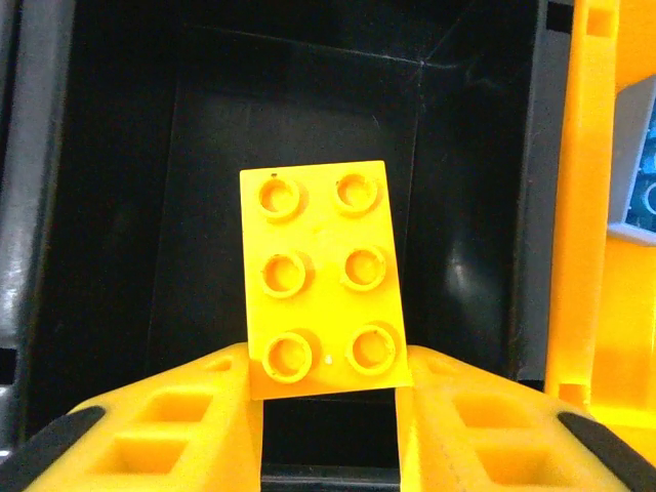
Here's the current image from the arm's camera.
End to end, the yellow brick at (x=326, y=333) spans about 4.9cm.
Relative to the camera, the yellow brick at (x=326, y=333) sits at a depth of 8.6cm.
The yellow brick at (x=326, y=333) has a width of 3.3cm.
